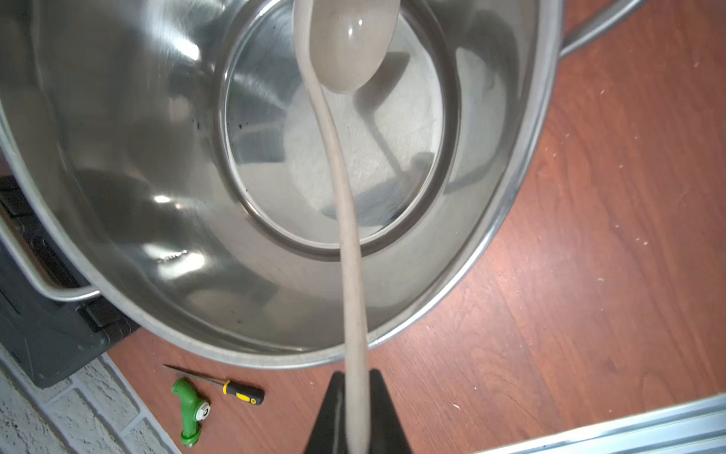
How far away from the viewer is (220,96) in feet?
0.82

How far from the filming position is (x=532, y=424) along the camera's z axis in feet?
0.99

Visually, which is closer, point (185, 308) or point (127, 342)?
point (185, 308)

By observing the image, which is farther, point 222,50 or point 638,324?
point 638,324

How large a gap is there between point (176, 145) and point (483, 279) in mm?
318

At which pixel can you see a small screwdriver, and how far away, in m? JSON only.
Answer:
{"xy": [235, 388], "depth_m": 0.366}

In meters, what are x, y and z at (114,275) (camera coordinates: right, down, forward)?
(-0.149, 0.024, 0.155)

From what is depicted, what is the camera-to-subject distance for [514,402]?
0.987 feet

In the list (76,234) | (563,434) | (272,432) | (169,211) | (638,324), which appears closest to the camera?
(76,234)

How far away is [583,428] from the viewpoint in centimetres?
29.3

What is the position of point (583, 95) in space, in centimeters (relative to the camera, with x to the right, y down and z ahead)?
(19.3, -11.1, 21.8)

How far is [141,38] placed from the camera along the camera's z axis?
6.97 inches

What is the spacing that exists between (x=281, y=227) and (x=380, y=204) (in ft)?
0.38

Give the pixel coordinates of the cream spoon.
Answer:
[345,197]

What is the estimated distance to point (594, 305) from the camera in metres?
0.26

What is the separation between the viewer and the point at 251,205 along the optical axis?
286 millimetres

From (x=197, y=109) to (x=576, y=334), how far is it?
0.43 meters

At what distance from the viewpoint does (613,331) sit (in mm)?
260

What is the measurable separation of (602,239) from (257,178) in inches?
13.89
